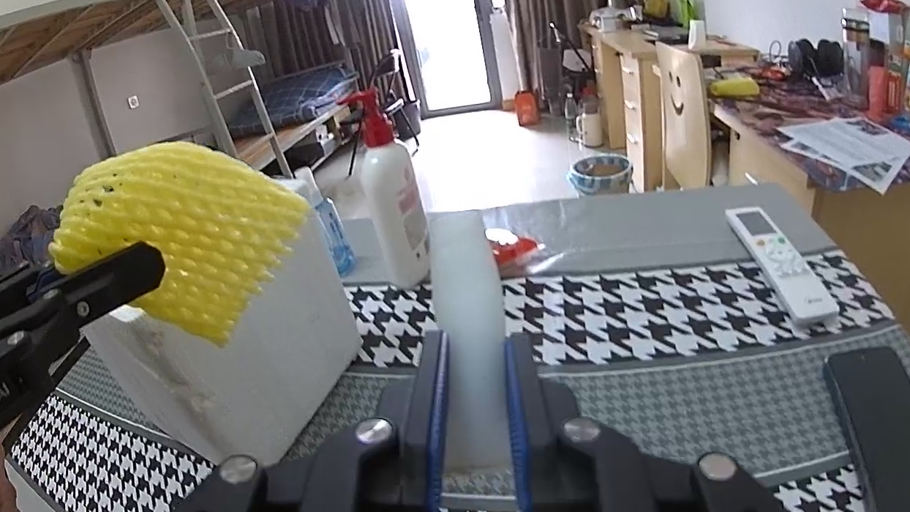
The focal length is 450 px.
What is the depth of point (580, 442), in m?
0.07
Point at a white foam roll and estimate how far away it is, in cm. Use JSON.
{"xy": [464, 274], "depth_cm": 14.9}
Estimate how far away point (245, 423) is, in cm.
25.1
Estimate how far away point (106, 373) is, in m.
0.39
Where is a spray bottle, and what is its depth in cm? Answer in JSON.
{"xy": [387, 168], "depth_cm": 40.8}
